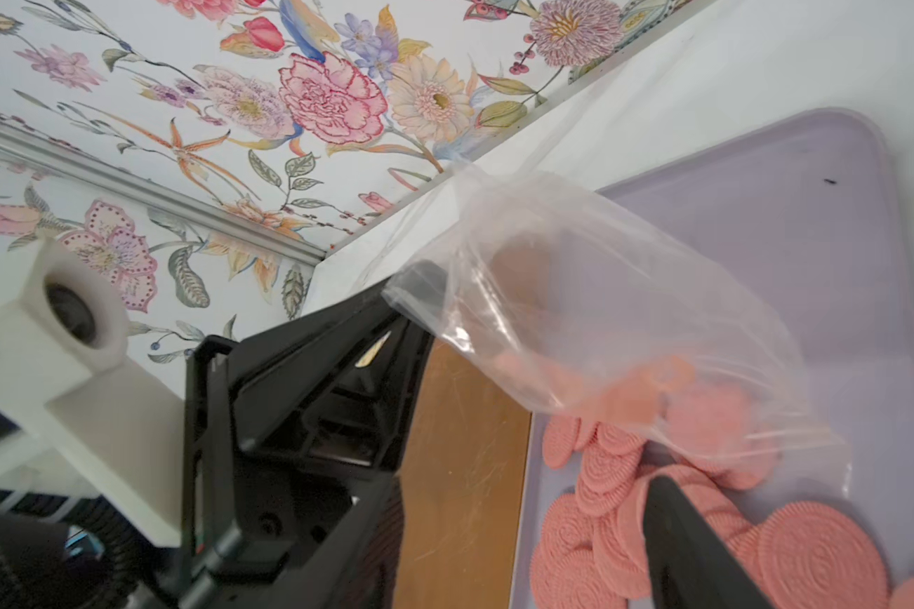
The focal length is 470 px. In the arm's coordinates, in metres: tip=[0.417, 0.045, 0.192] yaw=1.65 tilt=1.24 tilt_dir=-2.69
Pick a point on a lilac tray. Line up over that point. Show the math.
Lilac tray: pixel (783, 204)
Spot straight below the gripper: (819, 558)
Error right in the image ≈ 0.029 m, ignoring height (the point only appears left of the landing spot because of the viewpoint)
Error up in the image ≈ 0.156 m
Image right, in the arm's axes = (cos(yaw), sin(yaw)) = (cos(1.65), sin(1.65)) = (-0.079, 0.997)
Image up, in the arm's axes = (-sin(yaw), cos(yaw)) = (-0.997, -0.079)
Move = error right · image right + error up · image up = 0.029 · (-0.079, 0.997) + 0.156 · (-0.997, -0.079) = (-0.158, 0.017) m
New position = tip + move = (0.417, 0.045) + (-0.158, 0.017) = (0.259, 0.062) m
Distance to move = √((-0.158)² + 0.017²) = 0.159 m
Already lined up (within 0.02 m)? 0.159 ≥ 0.02, so no
